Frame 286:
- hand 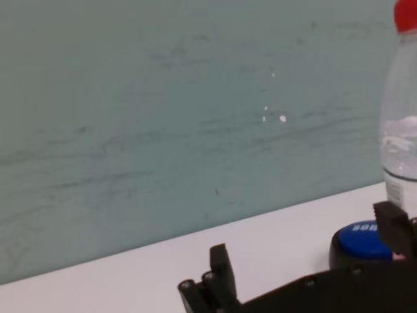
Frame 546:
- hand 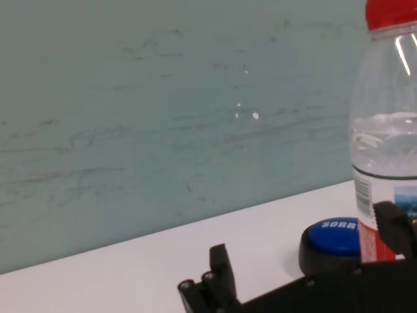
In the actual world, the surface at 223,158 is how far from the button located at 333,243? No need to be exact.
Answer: 21 cm
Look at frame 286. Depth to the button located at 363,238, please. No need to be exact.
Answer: 35 cm
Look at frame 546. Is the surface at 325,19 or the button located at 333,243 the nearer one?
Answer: the button located at 333,243
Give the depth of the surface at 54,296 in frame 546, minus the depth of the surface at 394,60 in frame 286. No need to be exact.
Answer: 16 cm
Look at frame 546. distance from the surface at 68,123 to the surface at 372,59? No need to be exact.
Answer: 34 cm
